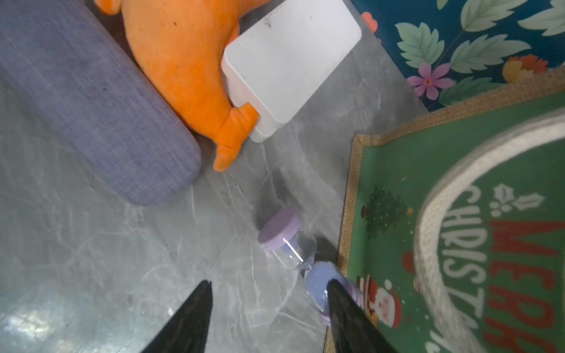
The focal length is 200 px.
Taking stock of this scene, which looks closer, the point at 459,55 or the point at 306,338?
the point at 306,338

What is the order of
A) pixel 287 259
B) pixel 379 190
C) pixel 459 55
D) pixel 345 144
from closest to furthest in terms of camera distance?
pixel 287 259 < pixel 379 190 < pixel 345 144 < pixel 459 55

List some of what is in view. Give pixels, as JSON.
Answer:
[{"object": "lilac-capped glass hourglass", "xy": [287, 241]}]

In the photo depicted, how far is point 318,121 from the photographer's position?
0.23m

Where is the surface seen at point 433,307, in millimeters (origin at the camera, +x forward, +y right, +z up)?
(98, 80, -61)

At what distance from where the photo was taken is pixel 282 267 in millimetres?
193

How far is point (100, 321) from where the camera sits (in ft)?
0.45

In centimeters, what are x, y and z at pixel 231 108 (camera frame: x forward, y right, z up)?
(16.1, -3.5, 5.3)

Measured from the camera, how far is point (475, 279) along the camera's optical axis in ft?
0.37

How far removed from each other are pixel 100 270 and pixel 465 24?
1.511ft

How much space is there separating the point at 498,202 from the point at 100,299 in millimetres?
262

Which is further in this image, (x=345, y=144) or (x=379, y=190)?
(x=345, y=144)

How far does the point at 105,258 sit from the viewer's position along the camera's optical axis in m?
0.14

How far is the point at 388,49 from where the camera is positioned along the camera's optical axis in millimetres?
321

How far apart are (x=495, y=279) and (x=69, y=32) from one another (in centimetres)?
27.6

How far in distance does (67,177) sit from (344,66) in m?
0.30

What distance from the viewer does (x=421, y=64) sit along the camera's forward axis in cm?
31.1

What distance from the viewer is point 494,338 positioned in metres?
0.10
